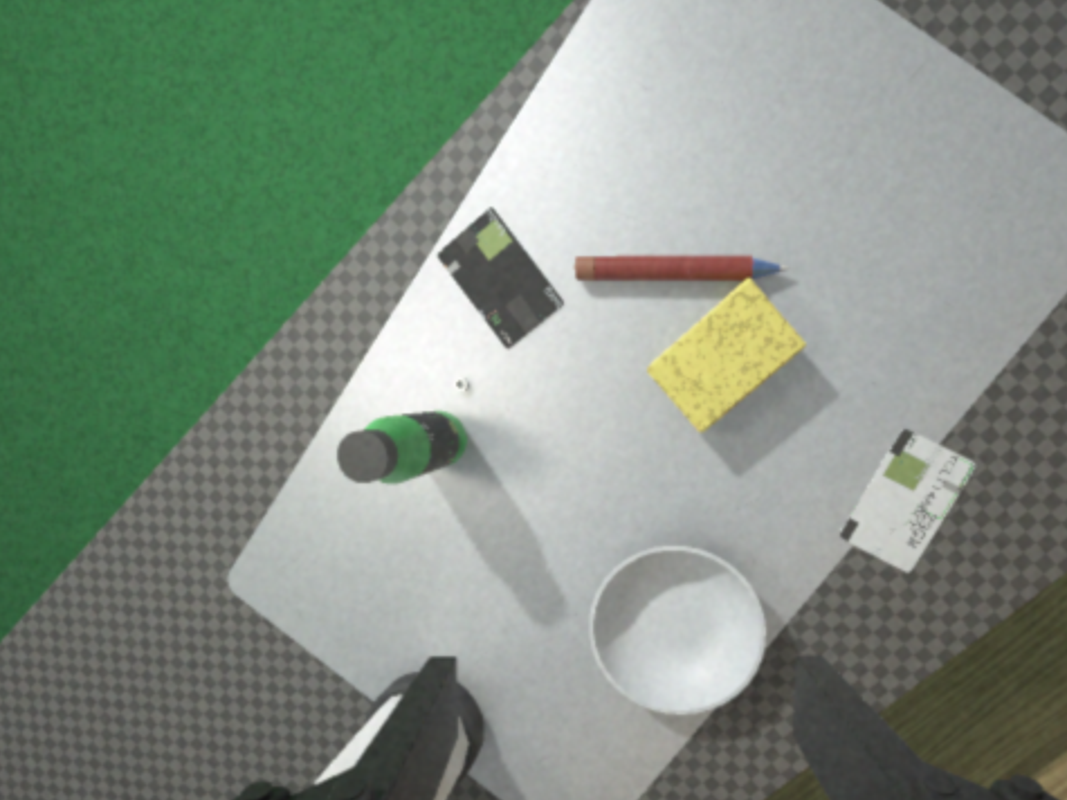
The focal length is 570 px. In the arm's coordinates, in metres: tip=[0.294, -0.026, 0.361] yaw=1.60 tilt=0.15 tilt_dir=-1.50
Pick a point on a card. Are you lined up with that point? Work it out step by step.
Card: pixel (906, 500)
Spot straight below the gripper: (658, 497)
Gap right in the picture ≈ 0.168 m
Gap up in the picture ≈ 0.004 m
Picture right, in the arm's axes = (cos(yaw), sin(yaw)) = (cos(1.60), sin(1.60)) = (-0.029, 1.000)
Picture up, in the arm's axes = (-sin(yaw), cos(yaw)) = (-1.000, -0.029)
Move = gap right × picture right + gap up × picture up = 0.168 × (-0.029, 1.000) + 0.004 × (-1.000, -0.029) = (-0.009, 0.168) m
New position = tip + move = (0.294, -0.026) + (-0.009, 0.168) = (0.285, 0.142) m
Length of the move = √((-0.009)² + 0.168²) = 0.168 m
Lined up (within 0.02 m)? 0.168 ≥ 0.02, so no
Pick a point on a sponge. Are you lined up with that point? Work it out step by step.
Sponge: pixel (726, 356)
Spot straight below the gripper: (658, 497)
Gap right in the picture ≈ 0.043 m
Gap up in the picture ≈ 0.099 m
Picture right, in the arm's axes = (cos(yaw), sin(yaw)) = (cos(1.60), sin(1.60)) = (-0.029, 1.000)
Picture up, in the arm's axes = (-sin(yaw), cos(yaw)) = (-1.000, -0.029)
Move = gap right × picture right + gap up × picture up = 0.043 × (-0.029, 1.000) + 0.099 × (-1.000, -0.029) = (-0.100, 0.040) m
New position = tip + move = (0.294, -0.026) + (-0.100, 0.040) = (0.194, 0.014) m
Length of the move = √((-0.100)² + 0.040²) = 0.108 m
Lined up (within 0.02 m)? 0.108 ≥ 0.02, so no
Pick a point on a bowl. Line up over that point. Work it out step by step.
Bowl: pixel (677, 630)
Spot straight below the gripper: (658, 497)
Gap right in the picture ≈ 0.015 m
Gap up in the picture ≈ -0.096 m
Picture right, in the arm's axes = (cos(yaw), sin(yaw)) = (cos(1.60), sin(1.60)) = (-0.029, 1.000)
Picture up, in the arm's axes = (-sin(yaw), cos(yaw)) = (-1.000, -0.029)
Move = gap right × picture right + gap up × picture up = 0.015 × (-0.029, 1.000) + (-0.096) × (-1.000, -0.029) = (0.096, 0.018) m
New position = tip + move = (0.294, -0.026) + (0.096, 0.018) = (0.390, -0.008) m
Length of the move = √(0.096² + 0.018²) = 0.098 m
Lined up already (within 0.02 m)? 0.098 ≥ 0.02, so no
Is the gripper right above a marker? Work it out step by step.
Marker: pixel (672, 268)
Spot straight below the gripper: (658, 497)
Gap right in the picture ≈ 0.008 m
Gap up in the picture ≈ 0.157 m
Picture right, in the arm's axes = (cos(yaw), sin(yaw)) = (cos(1.60), sin(1.60)) = (-0.029, 1.000)
Picture up, in the arm's axes = (-sin(yaw), cos(yaw)) = (-1.000, -0.029)
Move = gap right × picture right + gap up × picture up = 0.008 × (-0.029, 1.000) + 0.157 × (-1.000, -0.029) = (-0.157, 0.003) m
New position = tip + move = (0.294, -0.026) + (-0.157, 0.003) = (0.137, -0.023) m
Length of the move = √((-0.157)² + 0.003²) = 0.157 m
Lined up (within 0.02 m)? 0.157 ≥ 0.02, so no
